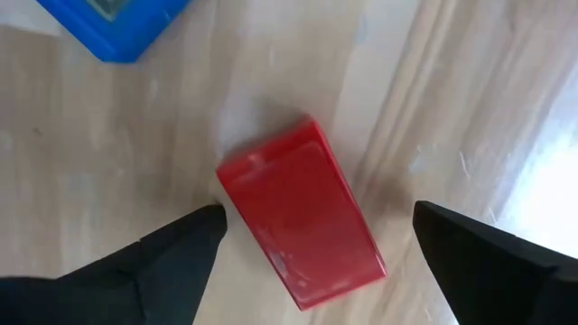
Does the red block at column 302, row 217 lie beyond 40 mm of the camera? yes
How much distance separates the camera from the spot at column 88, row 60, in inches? around 3.4 in
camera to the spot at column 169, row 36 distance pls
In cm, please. around 8.6 cm
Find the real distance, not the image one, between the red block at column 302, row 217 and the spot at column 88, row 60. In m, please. around 0.079 m
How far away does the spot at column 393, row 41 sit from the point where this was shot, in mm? around 90 mm
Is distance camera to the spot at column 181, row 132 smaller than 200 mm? yes
